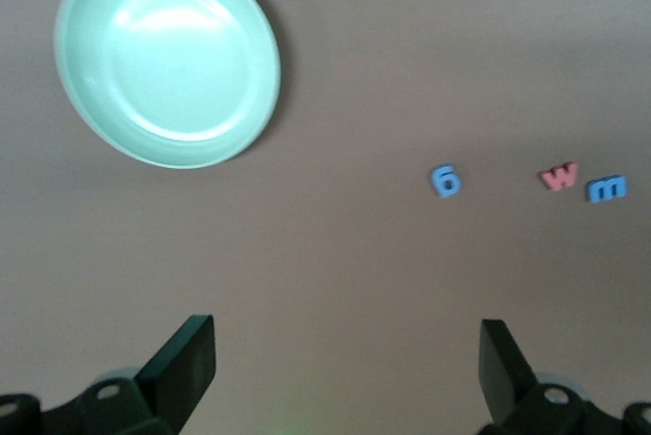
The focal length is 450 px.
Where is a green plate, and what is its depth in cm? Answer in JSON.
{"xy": [167, 54], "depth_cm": 42.9}
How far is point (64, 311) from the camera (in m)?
0.52
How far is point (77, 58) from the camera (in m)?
0.42
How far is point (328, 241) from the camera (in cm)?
50.1
